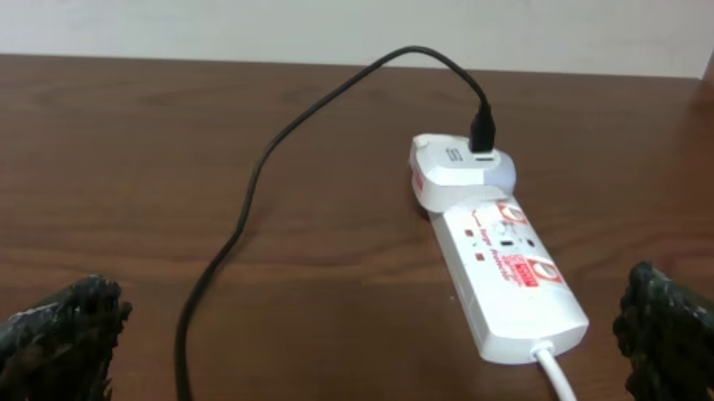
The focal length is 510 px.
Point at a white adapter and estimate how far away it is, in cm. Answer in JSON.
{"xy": [526, 317], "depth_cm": 27.6}
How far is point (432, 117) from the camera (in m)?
0.528
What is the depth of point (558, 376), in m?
0.258
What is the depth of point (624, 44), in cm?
66.0
